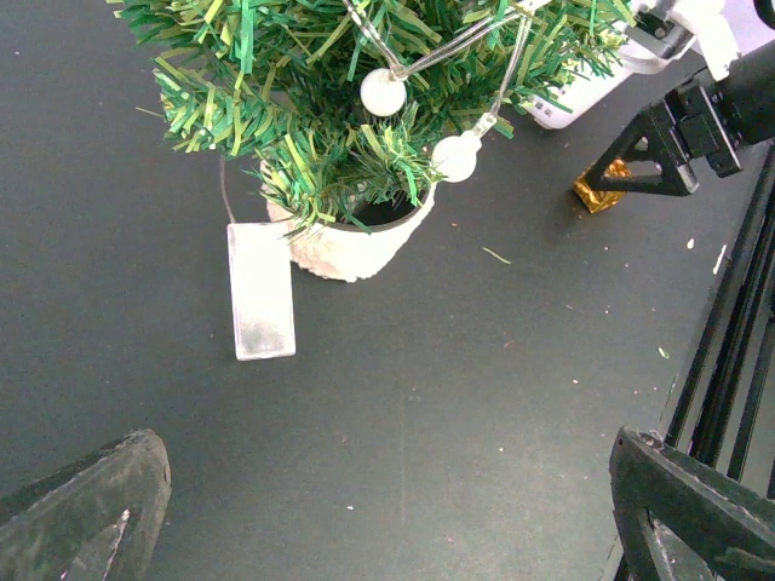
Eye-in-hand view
<question>Would you mind estimating how wide the ornament at (383, 93) is?</question>
<answer>14 millimetres</answer>
<question>Distance of the ornament at (383, 93) from the lens?
(a) 143 millimetres (b) 80 millimetres</question>
<answer>(a)</answer>
